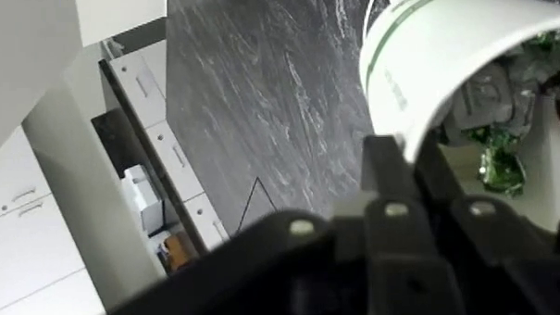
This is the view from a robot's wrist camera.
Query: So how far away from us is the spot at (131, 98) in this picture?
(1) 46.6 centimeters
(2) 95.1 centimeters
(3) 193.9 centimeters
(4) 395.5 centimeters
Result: (4)
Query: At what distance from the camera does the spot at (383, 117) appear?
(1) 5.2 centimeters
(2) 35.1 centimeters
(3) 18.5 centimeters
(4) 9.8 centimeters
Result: (3)
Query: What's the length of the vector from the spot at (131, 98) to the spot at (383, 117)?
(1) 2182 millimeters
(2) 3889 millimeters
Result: (2)
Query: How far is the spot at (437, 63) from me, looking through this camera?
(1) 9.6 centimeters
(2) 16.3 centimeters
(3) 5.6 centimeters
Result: (2)
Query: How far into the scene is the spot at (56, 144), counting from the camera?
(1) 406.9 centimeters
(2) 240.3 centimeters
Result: (1)
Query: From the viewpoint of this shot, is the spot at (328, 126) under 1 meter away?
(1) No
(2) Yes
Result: (2)
